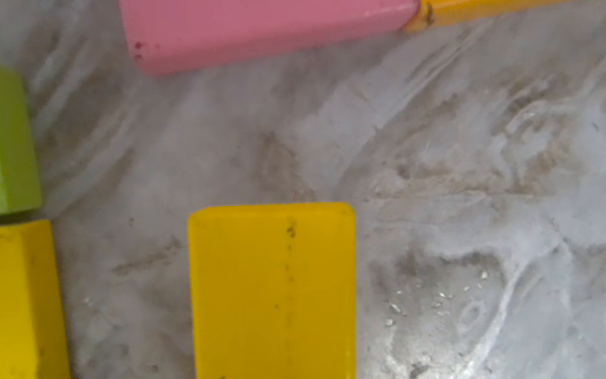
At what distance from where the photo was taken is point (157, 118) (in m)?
0.106

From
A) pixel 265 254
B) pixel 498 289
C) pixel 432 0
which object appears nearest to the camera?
pixel 265 254

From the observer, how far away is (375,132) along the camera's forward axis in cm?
11.1

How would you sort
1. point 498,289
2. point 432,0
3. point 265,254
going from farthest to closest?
point 498,289 → point 432,0 → point 265,254

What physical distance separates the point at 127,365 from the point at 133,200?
0.041m

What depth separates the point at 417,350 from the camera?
0.376ft

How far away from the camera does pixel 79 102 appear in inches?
4.12

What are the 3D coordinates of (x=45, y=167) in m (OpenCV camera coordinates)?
(-0.063, -0.005, 0.104)

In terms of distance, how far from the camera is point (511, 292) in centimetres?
11.6

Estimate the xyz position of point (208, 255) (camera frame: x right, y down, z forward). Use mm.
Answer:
(-16, 11, 73)

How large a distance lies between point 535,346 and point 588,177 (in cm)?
4.3

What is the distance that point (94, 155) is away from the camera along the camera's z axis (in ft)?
0.345

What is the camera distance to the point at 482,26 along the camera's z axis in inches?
4.39

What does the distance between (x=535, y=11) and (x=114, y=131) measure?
105mm

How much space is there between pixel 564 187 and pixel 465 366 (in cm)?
5.0

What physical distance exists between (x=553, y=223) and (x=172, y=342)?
10.3cm

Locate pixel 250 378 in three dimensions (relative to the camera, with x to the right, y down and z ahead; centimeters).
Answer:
(-0.9, 3.1, 7.4)

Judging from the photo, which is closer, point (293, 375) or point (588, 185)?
point (293, 375)

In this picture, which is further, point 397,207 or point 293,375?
point 397,207

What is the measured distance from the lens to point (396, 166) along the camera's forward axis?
11.2cm

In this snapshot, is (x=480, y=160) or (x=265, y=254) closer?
(x=265, y=254)

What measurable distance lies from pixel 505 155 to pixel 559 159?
14 millimetres

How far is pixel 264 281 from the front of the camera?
0.073m
